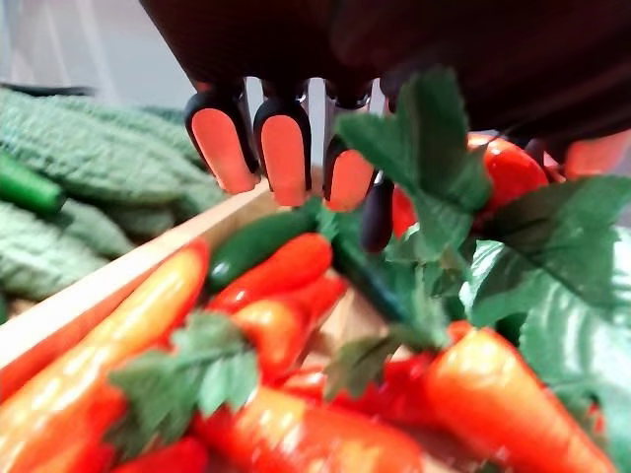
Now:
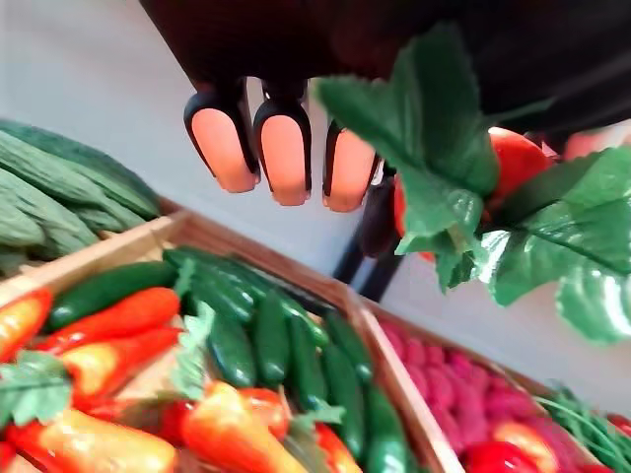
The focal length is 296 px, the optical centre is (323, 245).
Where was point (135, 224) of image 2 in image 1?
hidden
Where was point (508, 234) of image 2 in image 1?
moved
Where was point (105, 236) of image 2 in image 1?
hidden
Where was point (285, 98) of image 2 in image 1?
on the gripper
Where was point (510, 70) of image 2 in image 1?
on the gripper
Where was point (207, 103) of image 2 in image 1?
on the gripper
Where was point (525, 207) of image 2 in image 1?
on the gripper
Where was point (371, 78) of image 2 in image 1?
on the gripper
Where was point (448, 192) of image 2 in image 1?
moved
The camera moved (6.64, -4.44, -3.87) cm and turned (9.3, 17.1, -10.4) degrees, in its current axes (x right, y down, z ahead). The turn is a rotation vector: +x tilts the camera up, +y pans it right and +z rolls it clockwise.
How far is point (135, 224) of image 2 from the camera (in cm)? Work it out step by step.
Same point in image 1: hidden, so can't triangulate
Depth ≈ 32.8 cm
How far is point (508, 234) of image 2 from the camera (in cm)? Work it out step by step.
Same point in image 1: it moved, so can't triangulate
Depth ≈ 9.2 cm
